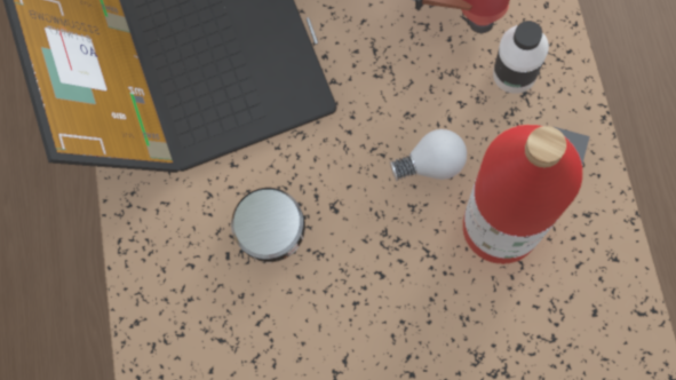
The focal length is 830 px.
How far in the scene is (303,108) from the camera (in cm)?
101.3

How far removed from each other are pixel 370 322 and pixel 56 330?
96.7 cm

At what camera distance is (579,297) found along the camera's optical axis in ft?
3.101

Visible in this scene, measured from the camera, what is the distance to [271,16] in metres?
1.048

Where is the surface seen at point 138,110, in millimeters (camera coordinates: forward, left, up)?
(991, 242, 97)

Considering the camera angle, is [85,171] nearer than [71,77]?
No

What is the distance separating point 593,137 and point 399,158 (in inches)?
9.10

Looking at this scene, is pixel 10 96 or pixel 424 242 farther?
pixel 10 96

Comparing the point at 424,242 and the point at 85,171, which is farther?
the point at 85,171

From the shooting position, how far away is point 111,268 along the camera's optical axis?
0.991m

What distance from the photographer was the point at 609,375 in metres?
0.922

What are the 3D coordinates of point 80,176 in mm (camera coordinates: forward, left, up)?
(1767, 559, 28)

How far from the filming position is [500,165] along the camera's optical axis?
2.376 ft

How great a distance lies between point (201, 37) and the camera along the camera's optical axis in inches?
41.24

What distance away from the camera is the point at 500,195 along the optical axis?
733 mm

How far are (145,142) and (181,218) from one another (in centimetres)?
10.2

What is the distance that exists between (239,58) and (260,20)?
2.32 inches
